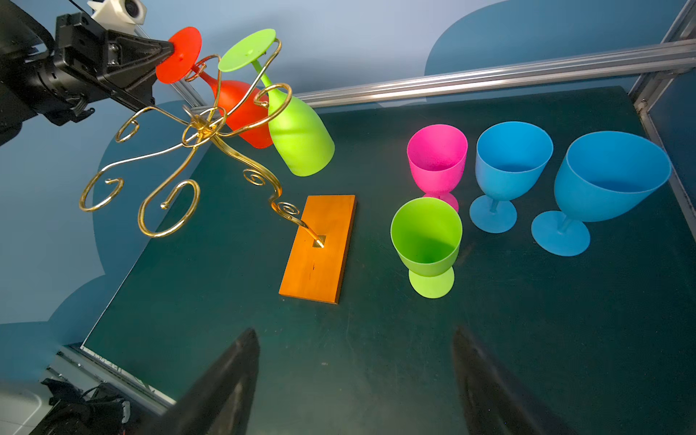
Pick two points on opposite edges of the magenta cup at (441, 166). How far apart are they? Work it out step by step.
Physical span ≈ 8.1 cm
Edge pixels: (409, 162), (463, 169)
Span in pixels = √((463 − 409)² + (169 − 162)²) = 54 px
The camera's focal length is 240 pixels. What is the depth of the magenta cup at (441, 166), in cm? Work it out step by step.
Distance = focal length × physical span ÷ span in pixels = 240 × 8.1 ÷ 54 = 36.0 cm
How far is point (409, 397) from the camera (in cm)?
34.8
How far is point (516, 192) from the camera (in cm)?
33.0
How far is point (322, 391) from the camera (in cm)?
38.7
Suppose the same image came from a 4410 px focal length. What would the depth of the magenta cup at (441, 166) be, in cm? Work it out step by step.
Distance = focal length × physical span ÷ span in pixels = 4410 × 8.1 ÷ 54 = 661.5 cm
